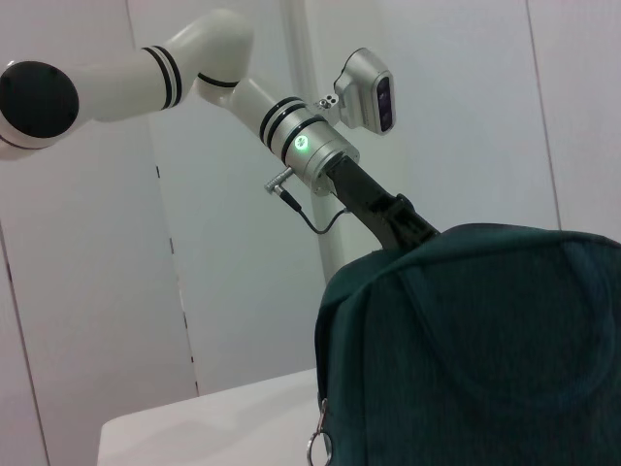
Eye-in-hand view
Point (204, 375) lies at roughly 53.1 in from the camera.
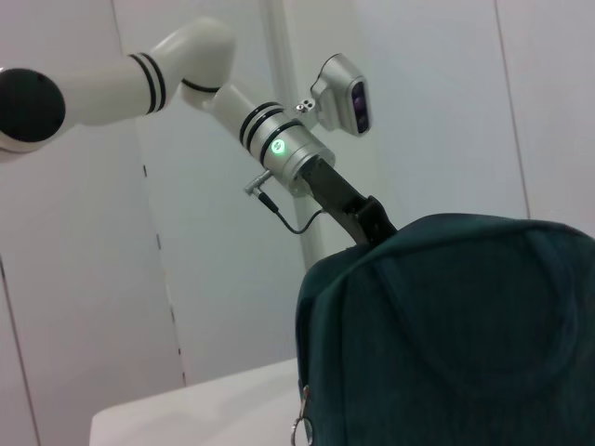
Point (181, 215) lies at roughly 52.6 in from the camera.
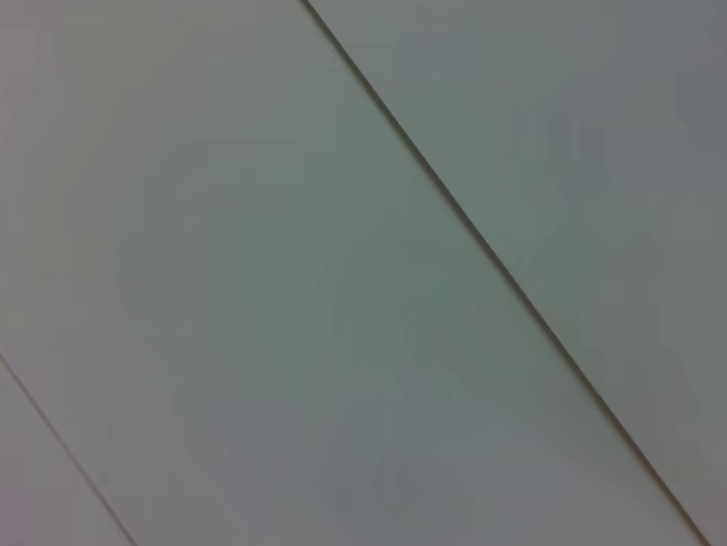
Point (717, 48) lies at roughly 12.8 in from the camera.
